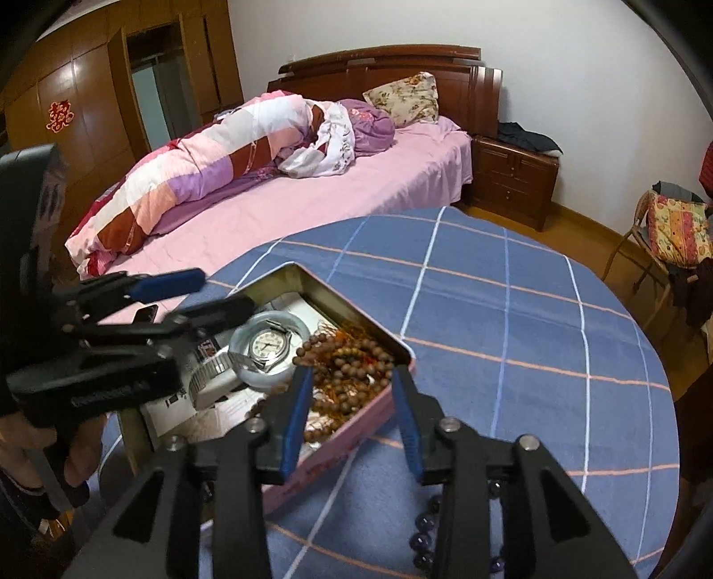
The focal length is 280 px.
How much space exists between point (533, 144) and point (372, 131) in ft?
3.301

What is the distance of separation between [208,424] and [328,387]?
10.2 cm

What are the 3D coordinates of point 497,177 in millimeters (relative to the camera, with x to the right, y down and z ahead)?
(876, -744, 1305)

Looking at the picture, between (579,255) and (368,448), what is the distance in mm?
1717

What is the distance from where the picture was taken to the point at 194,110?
1943mm

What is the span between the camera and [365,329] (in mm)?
202

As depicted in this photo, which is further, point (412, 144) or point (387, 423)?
point (412, 144)

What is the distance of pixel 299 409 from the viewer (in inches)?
3.50

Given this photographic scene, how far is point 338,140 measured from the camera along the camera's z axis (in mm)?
909

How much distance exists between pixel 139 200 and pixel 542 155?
190.7cm

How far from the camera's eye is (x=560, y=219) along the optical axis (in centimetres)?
141.9

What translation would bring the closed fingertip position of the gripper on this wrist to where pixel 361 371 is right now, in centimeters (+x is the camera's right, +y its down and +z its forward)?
(0.8, 1.0, 5.6)

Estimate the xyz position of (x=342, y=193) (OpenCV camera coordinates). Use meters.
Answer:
(-0.017, -0.333, 0.775)

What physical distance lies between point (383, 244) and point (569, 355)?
0.235 m

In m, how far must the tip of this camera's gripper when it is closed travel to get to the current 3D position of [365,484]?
0.086

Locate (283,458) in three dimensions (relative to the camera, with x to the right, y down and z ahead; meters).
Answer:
(-0.017, 0.041, 0.064)

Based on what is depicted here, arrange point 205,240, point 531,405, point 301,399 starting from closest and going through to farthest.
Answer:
point 301,399 < point 531,405 < point 205,240

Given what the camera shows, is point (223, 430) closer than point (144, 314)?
Yes

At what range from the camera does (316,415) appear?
0.613 feet

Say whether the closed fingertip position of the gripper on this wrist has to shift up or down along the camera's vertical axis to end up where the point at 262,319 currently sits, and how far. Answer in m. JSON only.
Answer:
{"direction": "up", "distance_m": 0.023}

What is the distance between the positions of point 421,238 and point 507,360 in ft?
0.571

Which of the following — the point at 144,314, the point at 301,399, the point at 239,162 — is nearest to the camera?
the point at 301,399

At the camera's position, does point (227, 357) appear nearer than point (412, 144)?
Yes

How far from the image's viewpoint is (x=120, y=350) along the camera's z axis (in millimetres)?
76

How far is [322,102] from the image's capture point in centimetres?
98.7

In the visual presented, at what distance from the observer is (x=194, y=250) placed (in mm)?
644

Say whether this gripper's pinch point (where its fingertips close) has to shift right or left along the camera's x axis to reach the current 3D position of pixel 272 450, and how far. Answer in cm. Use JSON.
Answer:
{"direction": "left", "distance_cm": 2.2}
